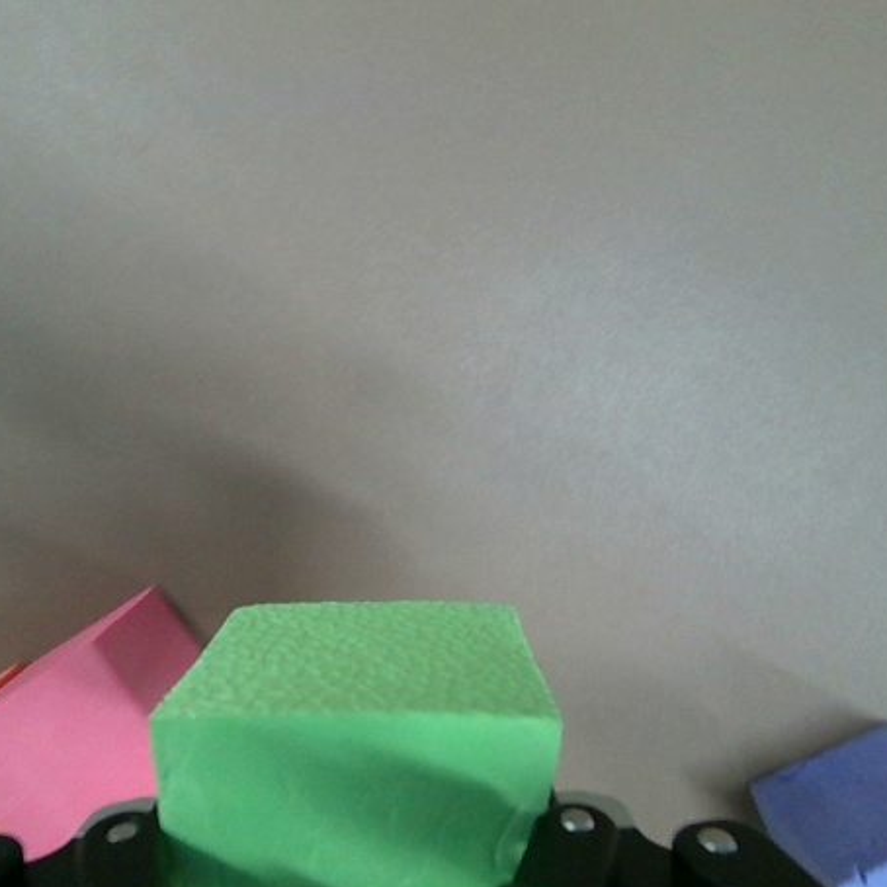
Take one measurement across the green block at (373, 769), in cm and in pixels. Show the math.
Actual size: about 5.9 cm
Opposite edges: (157, 769), (553, 769)
Size in pixels = 553 - 157 = 396 px
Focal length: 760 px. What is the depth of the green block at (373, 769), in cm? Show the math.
Depth = focal length * actual size / size in pixels = 760 * 5.9 / 396 = 11.3 cm
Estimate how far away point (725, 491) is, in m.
0.28
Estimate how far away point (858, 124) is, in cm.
25.9
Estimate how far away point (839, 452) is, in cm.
27.6
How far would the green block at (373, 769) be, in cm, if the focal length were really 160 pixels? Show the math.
Depth = focal length * actual size / size in pixels = 160 * 5.9 / 396 = 2.4 cm
